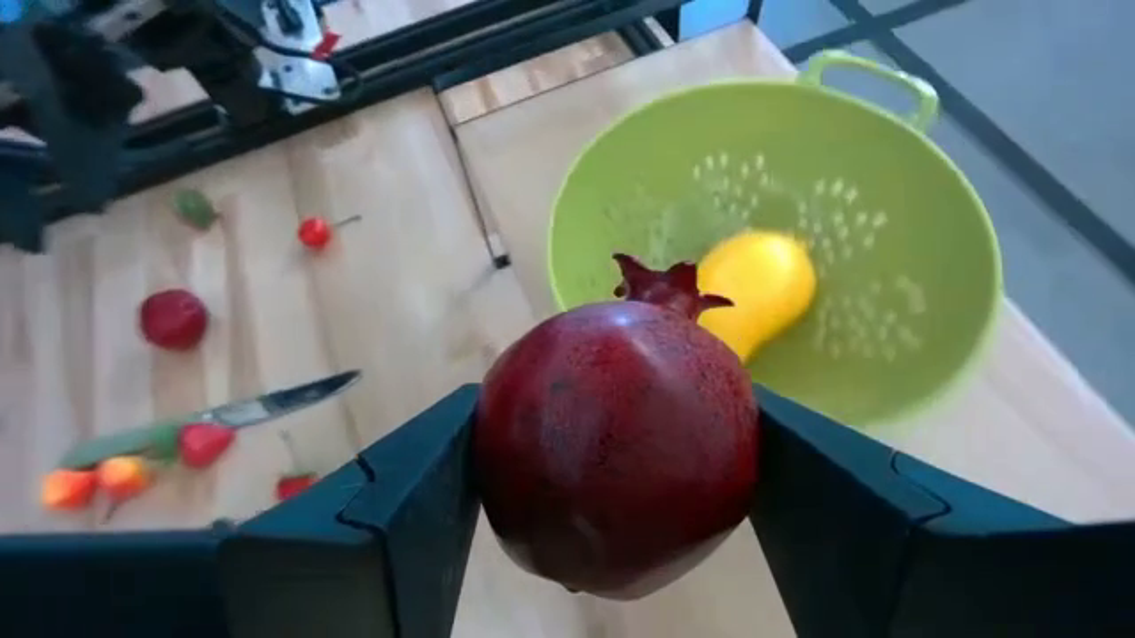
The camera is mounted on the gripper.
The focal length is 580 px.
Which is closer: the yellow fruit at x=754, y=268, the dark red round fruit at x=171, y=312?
The yellow fruit
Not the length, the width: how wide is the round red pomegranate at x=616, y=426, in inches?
1.8 inches
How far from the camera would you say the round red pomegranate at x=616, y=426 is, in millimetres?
78 millimetres
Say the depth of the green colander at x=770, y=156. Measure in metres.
0.251 metres
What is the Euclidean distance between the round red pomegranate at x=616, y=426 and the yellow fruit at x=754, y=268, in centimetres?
17.8 centimetres
